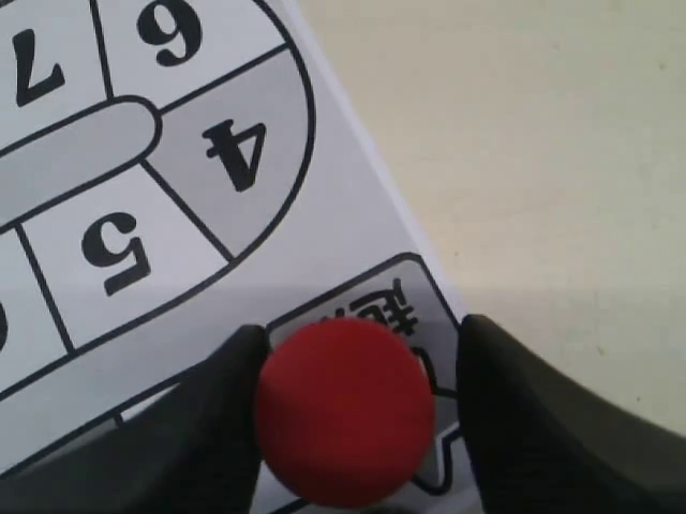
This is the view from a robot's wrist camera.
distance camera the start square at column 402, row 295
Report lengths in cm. approximately 15.4 cm
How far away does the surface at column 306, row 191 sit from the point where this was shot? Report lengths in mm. approximately 161 mm
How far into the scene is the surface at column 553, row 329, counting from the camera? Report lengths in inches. approximately 5.9 in
